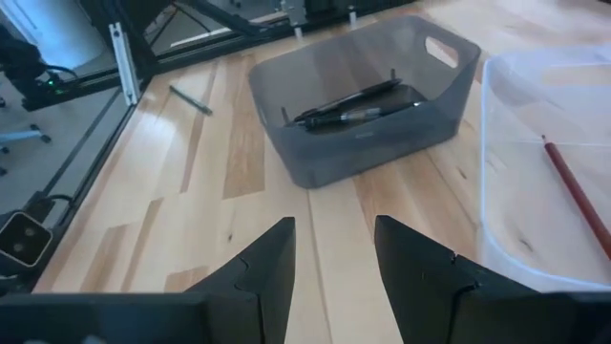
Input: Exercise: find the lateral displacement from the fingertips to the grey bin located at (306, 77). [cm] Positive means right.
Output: -1.1
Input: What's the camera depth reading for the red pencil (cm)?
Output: 21.0
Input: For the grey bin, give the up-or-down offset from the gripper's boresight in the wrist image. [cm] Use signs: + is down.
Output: -3.1
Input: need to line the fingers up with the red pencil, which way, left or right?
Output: right
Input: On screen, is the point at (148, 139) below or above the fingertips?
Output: above
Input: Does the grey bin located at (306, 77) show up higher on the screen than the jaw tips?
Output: yes
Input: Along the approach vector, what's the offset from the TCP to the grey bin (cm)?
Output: 31.0
